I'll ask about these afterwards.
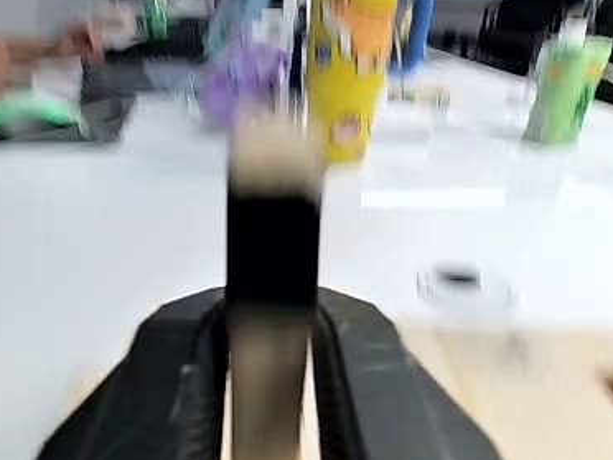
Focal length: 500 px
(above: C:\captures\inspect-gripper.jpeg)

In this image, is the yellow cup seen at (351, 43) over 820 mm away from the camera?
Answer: Nope
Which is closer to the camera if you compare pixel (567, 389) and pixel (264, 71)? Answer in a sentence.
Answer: Between pixel (567, 389) and pixel (264, 71), the one closer to the camera is pixel (567, 389).
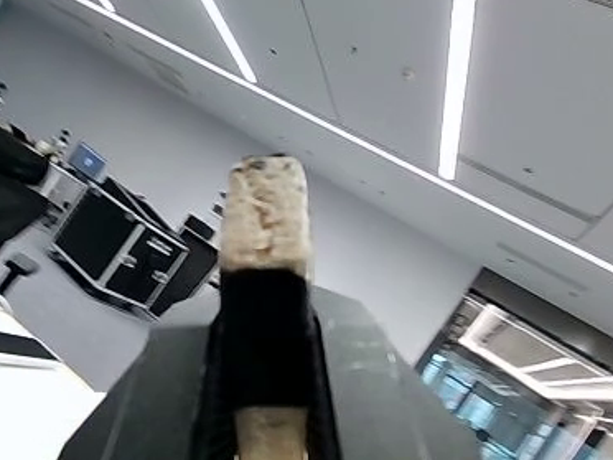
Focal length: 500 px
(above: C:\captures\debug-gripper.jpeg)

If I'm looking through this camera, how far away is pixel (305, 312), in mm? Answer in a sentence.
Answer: Pixel (305, 312) sits 73 mm from the camera.
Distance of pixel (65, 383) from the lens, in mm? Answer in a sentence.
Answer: Relative to the camera, pixel (65, 383) sits at a depth of 693 mm.
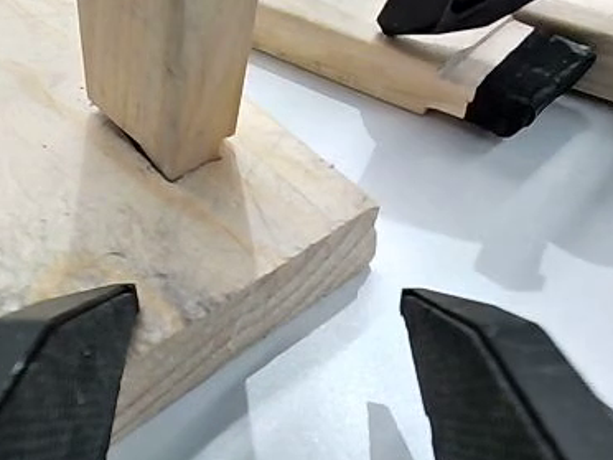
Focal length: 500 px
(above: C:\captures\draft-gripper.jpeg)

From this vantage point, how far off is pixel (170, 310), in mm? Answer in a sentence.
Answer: The range from the camera to pixel (170, 310) is 93 mm.
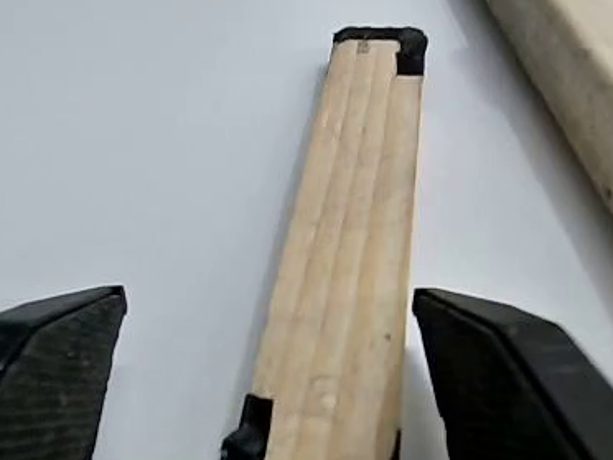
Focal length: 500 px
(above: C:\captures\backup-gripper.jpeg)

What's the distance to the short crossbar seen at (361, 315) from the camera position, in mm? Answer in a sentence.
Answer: Relative to the camera, the short crossbar seen at (361, 315) sits at a depth of 86 mm.
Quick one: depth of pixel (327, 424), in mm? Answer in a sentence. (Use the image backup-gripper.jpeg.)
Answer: Pixel (327, 424) sits 74 mm from the camera.
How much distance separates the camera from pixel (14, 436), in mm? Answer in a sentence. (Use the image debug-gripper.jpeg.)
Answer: Looking through the camera, pixel (14, 436) is about 500 mm away.
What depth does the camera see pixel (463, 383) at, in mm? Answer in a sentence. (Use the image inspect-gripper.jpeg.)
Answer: From the lens, pixel (463, 383) is about 187 mm away.
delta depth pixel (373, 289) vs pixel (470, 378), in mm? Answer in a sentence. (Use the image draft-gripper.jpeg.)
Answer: Measured from the camera, pixel (373, 289) sits behind pixel (470, 378) by 63 mm.
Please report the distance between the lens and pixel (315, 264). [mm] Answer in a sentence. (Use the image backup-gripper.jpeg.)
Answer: The distance between the camera and pixel (315, 264) comes out to 94 mm.
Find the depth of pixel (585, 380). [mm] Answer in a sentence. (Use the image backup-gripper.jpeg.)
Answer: The depth at pixel (585, 380) is 61 mm.
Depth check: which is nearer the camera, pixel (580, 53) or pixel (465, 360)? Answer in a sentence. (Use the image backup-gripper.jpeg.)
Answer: Comparing pixel (580, 53) with pixel (465, 360), the nearer to the camera is pixel (465, 360).
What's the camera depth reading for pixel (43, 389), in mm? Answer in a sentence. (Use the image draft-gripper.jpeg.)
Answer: From the look of it, pixel (43, 389) is 60 mm from the camera.
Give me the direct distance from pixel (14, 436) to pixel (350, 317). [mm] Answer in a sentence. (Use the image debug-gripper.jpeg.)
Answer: A straight line from pixel (14, 436) to pixel (350, 317) would be 569 mm long.
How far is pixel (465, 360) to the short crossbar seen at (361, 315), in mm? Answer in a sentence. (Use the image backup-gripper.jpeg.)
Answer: The direct distance between pixel (465, 360) and the short crossbar seen at (361, 315) works out to 18 mm.
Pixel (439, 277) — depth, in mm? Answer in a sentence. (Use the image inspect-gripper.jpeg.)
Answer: Pixel (439, 277) appears at a camera distance of 295 mm.
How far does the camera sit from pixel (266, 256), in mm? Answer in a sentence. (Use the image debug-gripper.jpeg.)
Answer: In camera coordinates, pixel (266, 256) has a depth of 71 mm.
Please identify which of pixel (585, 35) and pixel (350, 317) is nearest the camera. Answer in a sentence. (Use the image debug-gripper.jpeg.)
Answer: Of the two, pixel (585, 35) and pixel (350, 317), the one nearest the camera is pixel (350, 317).
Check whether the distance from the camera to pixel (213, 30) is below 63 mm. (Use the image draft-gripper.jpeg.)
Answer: Nope
